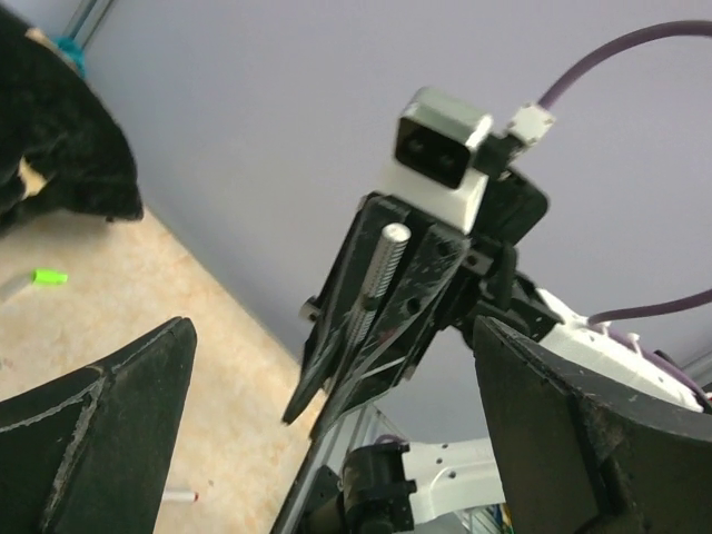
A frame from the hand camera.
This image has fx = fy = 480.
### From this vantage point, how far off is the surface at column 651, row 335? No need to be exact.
About 715 millimetres from the camera.

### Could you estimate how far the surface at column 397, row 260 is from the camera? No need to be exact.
Around 253 millimetres.

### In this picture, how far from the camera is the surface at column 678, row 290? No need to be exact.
Somewhere near 687 millimetres.

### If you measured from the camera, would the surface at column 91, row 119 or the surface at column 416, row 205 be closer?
The surface at column 416, row 205 is nearer the lens.

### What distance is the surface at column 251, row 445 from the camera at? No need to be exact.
The surface at column 251, row 445 sits about 581 millimetres away.

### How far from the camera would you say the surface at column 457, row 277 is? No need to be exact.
The camera is 274 millimetres from the surface at column 457, row 277.

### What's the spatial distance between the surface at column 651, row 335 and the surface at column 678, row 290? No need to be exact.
Just about 74 millimetres.

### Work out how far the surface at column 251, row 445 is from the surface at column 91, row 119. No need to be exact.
The distance is about 409 millimetres.

